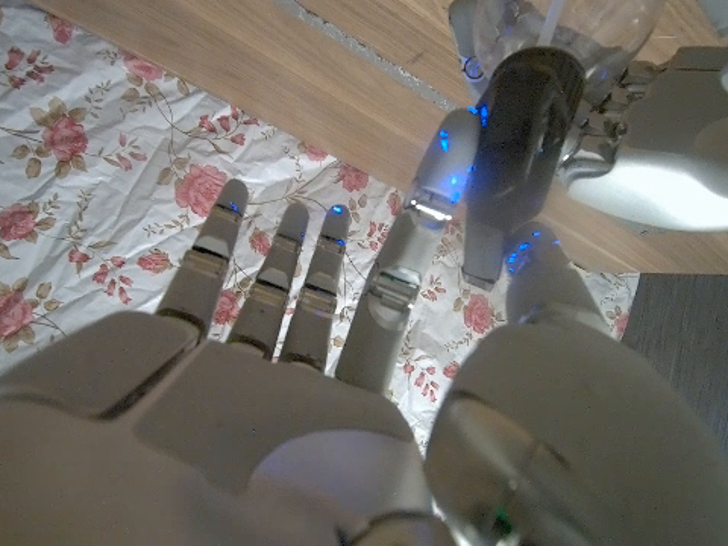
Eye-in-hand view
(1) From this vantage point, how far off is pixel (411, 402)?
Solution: 650mm.
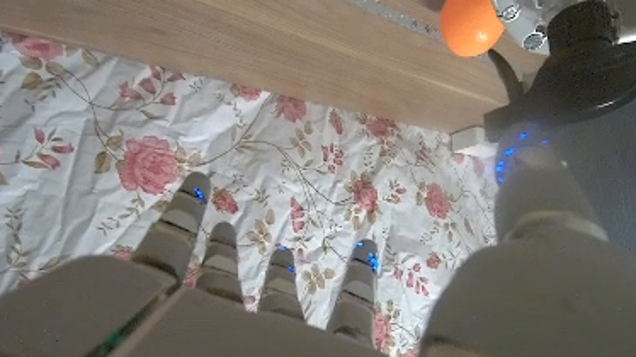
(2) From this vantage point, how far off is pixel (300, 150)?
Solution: 692mm.
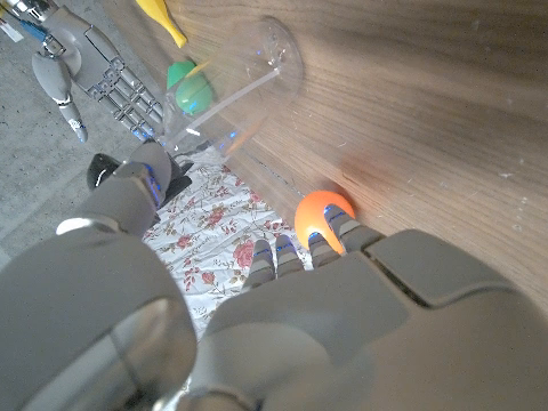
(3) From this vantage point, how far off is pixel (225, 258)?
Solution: 753mm.
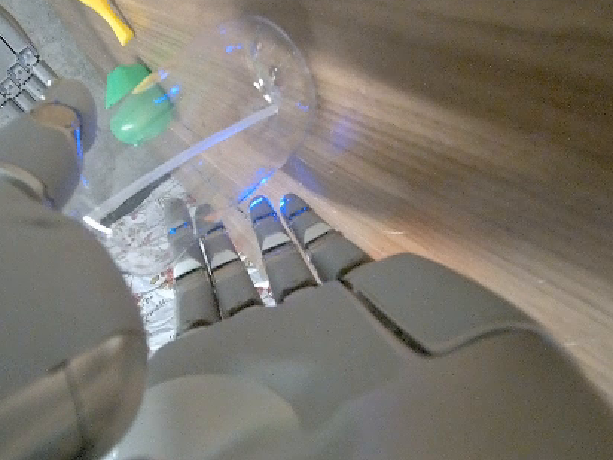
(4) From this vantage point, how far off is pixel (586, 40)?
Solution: 75mm.
